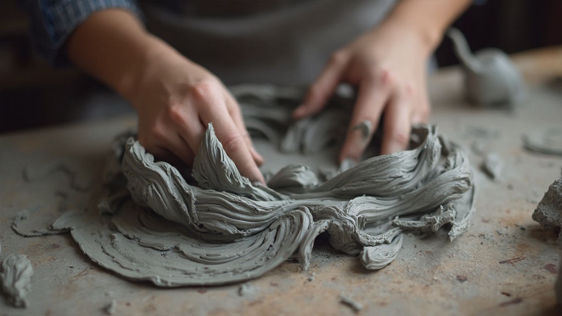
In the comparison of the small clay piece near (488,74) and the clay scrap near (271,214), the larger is the clay scrap.
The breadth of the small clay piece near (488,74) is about 7.6 centimetres.
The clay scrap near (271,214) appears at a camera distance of 59.6 centimetres.
